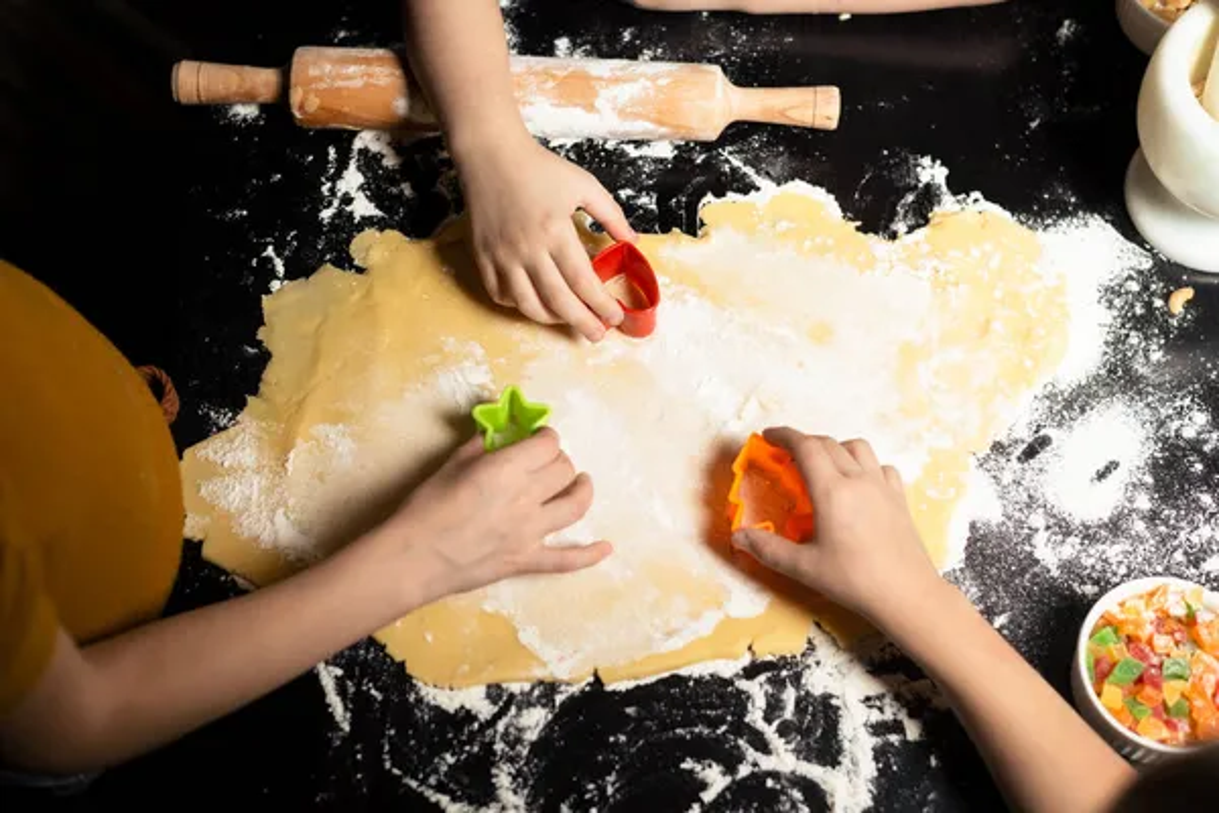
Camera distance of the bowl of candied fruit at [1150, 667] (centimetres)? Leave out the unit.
94.1
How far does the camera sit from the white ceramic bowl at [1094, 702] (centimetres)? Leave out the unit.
93.3
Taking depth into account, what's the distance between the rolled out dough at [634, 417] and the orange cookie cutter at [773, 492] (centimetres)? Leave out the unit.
9.6
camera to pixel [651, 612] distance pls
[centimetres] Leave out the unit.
98.7
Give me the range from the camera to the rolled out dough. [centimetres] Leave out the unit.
102.9
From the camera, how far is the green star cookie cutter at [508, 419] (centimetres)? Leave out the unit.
100.8
